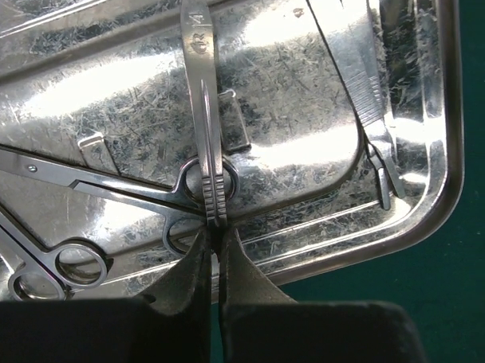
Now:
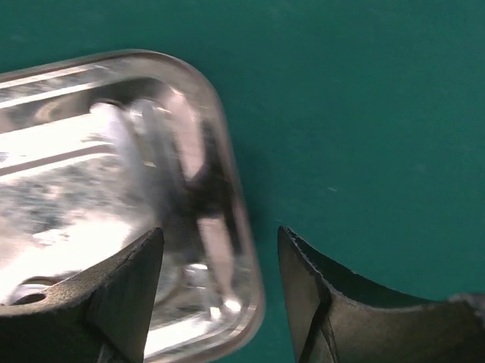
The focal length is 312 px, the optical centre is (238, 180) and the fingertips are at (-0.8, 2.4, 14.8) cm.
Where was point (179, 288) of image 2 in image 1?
[353, 170]
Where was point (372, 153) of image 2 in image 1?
out of view
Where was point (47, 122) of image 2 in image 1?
out of view
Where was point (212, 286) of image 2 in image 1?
[394, 167]
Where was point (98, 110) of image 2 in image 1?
out of view
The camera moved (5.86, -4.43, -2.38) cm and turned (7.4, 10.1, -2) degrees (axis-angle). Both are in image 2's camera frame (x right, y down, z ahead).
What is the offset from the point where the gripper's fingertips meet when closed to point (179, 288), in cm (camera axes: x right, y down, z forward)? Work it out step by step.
In image 1: (353, 170)
Lens distortion: small
Without the rotation = (353, 170) rotated by (-7.4, -10.1, 2) degrees = (294, 213)
Parallax in x = 294 - 179 = 115 px
Pixels from centre = 294 - 238 = 56 px
Depth = (focal length · move right - pixels from centre · move ahead) / parallax = (312 · 5.86 - 56 · (-2.38)) / 115 = (1828.32 - (-133.28)) / 115 = 1961.6 / 115 = 17.1 cm
Right of the camera = (x - centre x) · depth / focal length = (179 - 238) · 17.1 / 312 = -3.2 cm
Down from the camera = (y - centre y) · depth / focal length = (288 - 180) · 17.1 / 312 = 5.9 cm
Offset = (right, down, depth) - fingertips = (-3.2, 5.9, 17.1) - (-0.8, 2.4, 14.8) = (-2.4, 3.5, 2.3) cm
Between the fingers? no
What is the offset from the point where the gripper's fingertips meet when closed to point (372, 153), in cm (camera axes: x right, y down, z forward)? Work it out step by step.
In image 1: out of view, so can't triangulate
Depth by eye ≈ 17.3 cm
Right of the camera = (x - centre x) · depth / focal length = (372 - 238) · 17.3 / 312 = 7.4 cm
Down from the camera = (y - centre y) · depth / focal length = (153 - 180) · 17.3 / 312 = -1.5 cm
Offset = (right, down, depth) - fingertips = (7.4, -1.5, 17.3) - (-0.8, 2.4, 14.8) = (8.2, -3.9, 2.5) cm
Between the fingers? no
